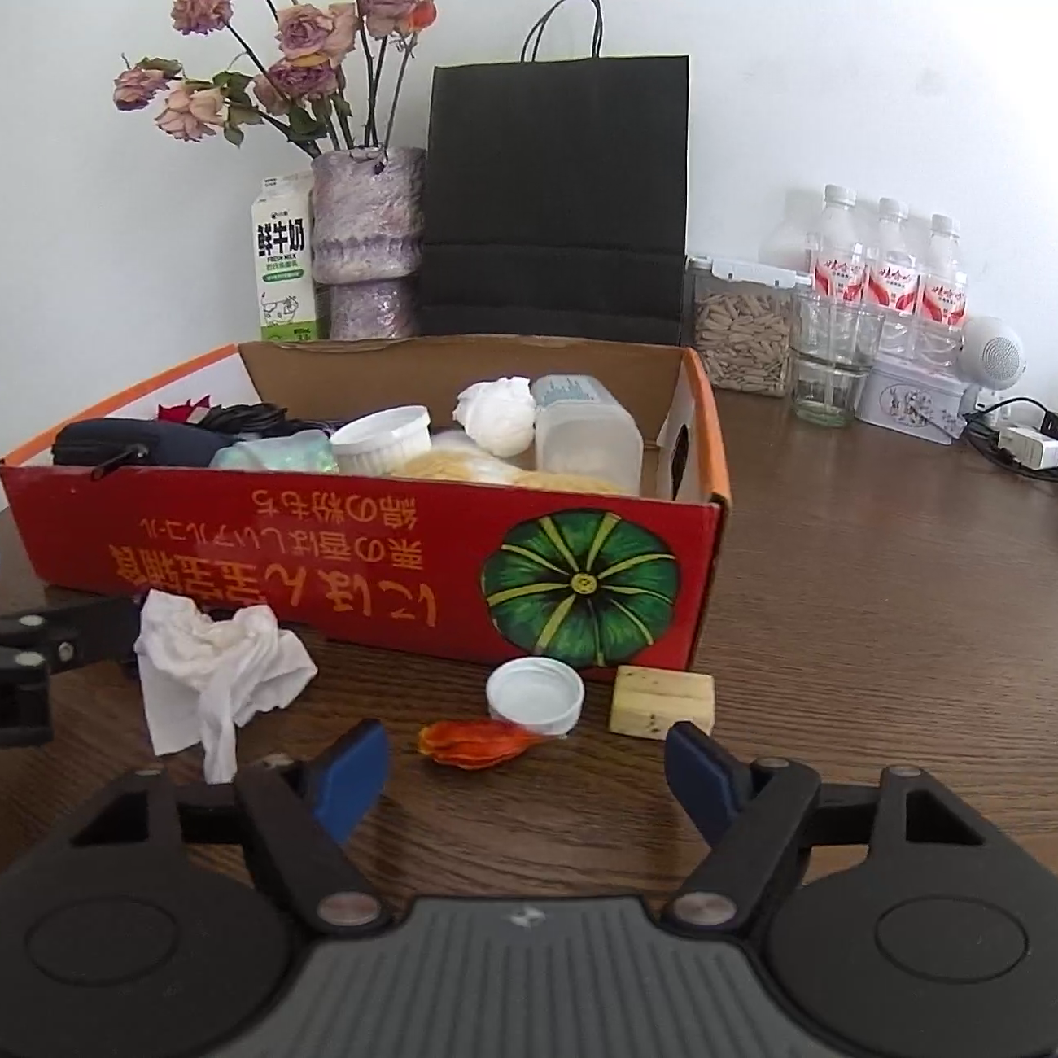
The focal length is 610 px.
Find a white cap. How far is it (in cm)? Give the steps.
Pixel: (530, 692)
Endpoints: (489, 678), (580, 708)
Apparent span = √((580 − 489)² + (708 − 678)²) = 96 px
Actual span ≈ 3.0 cm
Distance = focal length × actual span / apparent span = 610 × 3.0 / 96 = 19.1 cm
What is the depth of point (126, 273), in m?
0.712
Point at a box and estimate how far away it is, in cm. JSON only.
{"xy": [910, 398], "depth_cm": 45.2}
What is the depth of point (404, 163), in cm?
49.3
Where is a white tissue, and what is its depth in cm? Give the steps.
Pixel: (498, 413)
Endpoints: (463, 426), (535, 411)
Apparent span = √((535 − 463)² + (426 − 411)²) = 74 px
Actual span ≈ 3.1 cm
Distance = focal length × actual span / apparent span = 610 × 3.1 / 74 = 25.6 cm
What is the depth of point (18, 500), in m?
0.213
